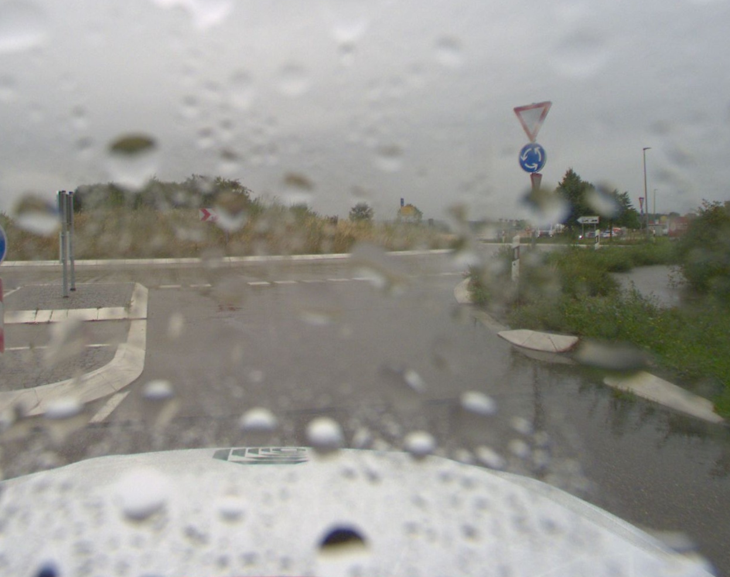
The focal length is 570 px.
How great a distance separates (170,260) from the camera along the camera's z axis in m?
20.0

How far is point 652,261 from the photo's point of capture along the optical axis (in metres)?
21.3

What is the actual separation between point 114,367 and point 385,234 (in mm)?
24132

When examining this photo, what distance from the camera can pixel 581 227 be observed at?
2210 inches

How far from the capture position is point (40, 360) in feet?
16.7

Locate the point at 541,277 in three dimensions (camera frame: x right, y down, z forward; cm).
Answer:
(319, -26, 1176)

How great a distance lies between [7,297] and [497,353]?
5.49m

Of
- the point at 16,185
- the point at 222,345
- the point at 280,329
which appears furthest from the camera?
the point at 280,329

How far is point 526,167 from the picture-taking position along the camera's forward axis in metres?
12.3

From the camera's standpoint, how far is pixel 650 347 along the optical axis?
21.6 ft

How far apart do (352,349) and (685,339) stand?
3.31 m

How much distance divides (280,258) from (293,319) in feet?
42.7

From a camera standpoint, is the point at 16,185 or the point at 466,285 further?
the point at 466,285

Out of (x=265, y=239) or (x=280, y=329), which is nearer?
(x=280, y=329)

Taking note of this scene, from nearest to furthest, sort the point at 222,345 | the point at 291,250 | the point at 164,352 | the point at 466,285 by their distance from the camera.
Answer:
the point at 164,352 → the point at 222,345 → the point at 466,285 → the point at 291,250

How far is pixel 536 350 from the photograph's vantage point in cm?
755

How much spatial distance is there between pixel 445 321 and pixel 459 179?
4187mm

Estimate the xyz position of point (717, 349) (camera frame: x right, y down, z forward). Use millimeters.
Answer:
(3130, 507, 6076)

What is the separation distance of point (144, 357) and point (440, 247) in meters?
25.0

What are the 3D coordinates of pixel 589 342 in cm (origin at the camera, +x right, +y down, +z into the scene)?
(243, 56, 720)

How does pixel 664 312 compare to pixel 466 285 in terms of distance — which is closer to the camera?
pixel 664 312

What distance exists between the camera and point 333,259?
22627 mm

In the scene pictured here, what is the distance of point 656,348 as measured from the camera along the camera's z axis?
258 inches
